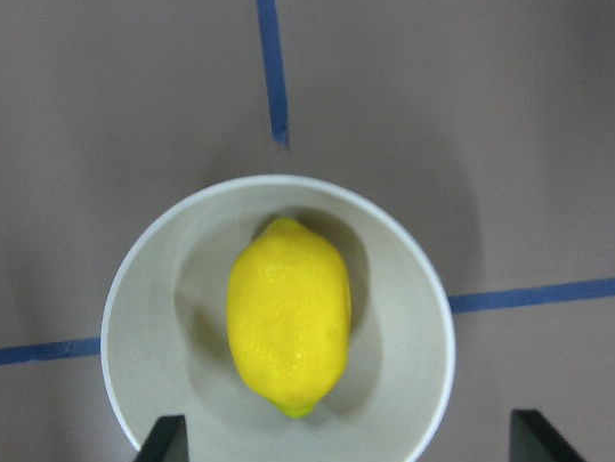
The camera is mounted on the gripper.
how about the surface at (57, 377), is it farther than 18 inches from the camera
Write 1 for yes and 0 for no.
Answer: 0
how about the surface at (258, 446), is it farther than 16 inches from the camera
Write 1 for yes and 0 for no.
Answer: 0
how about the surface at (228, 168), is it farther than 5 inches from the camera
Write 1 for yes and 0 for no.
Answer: 1
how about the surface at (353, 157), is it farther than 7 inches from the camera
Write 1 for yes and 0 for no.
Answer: 1
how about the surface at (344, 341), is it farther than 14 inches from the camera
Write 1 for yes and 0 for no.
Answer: 0
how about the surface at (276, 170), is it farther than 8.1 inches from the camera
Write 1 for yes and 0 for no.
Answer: 1
